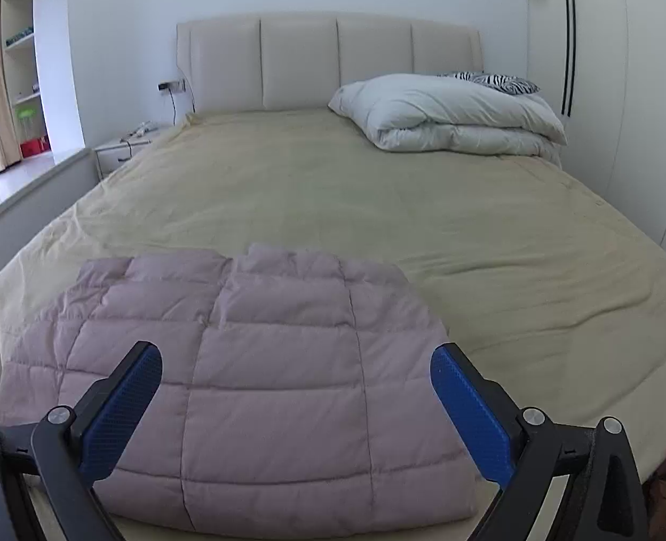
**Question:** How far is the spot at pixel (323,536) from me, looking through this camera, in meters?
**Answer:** 0.175 meters

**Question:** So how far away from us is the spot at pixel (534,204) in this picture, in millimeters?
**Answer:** 750 millimeters

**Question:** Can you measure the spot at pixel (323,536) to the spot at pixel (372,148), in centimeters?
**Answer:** 116.0 centimeters

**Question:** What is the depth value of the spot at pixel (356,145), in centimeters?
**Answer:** 115.5 centimeters

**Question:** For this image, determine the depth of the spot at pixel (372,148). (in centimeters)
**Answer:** 113.9 centimeters

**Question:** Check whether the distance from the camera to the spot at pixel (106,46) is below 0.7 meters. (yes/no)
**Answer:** No

